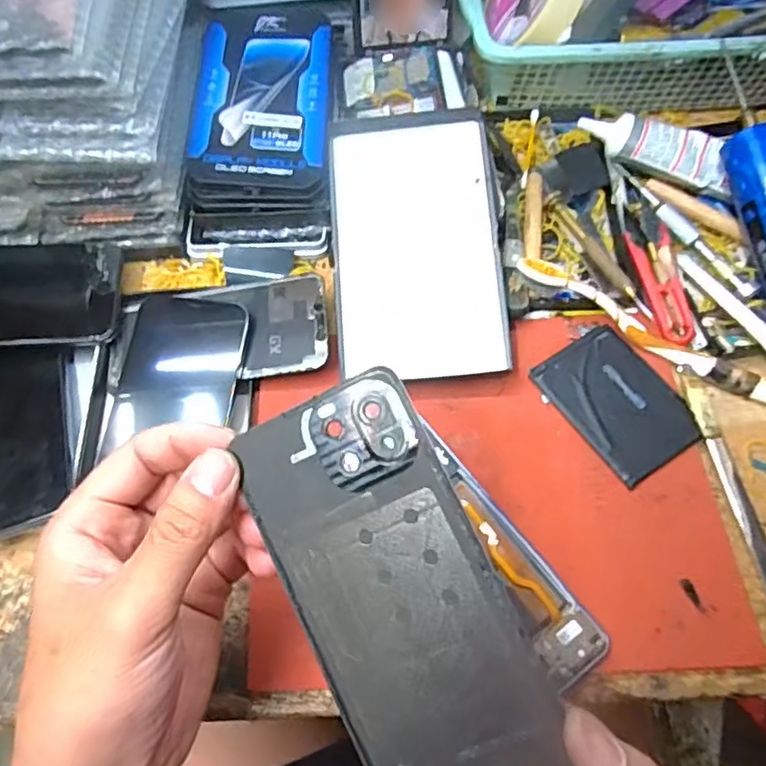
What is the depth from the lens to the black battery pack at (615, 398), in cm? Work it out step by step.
Edges: (565, 346), (671, 461)
Real span across the line of sight ≈ 9.2 cm
Span in pixels = √((671 − 565)² + (461 − 346)²) = 156 px
Focal length ≈ 620 px
Depth = focal length × real span / span in pixels = 620 × 9.2 / 156 = 36.6 cm
